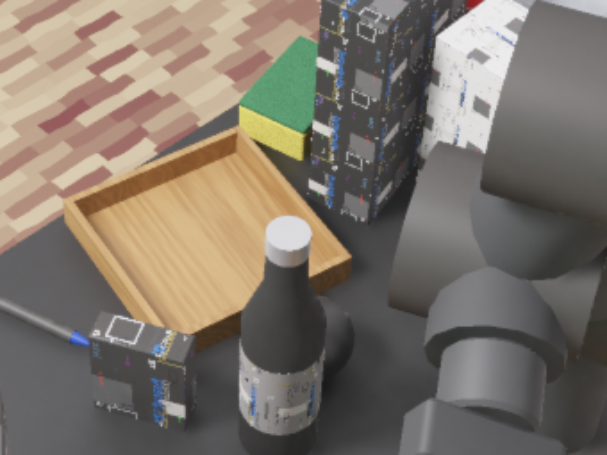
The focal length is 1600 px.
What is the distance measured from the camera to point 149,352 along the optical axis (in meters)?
1.160

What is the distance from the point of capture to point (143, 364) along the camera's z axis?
1.172m

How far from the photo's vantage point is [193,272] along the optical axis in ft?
4.341

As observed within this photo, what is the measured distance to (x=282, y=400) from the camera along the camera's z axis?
1145 mm
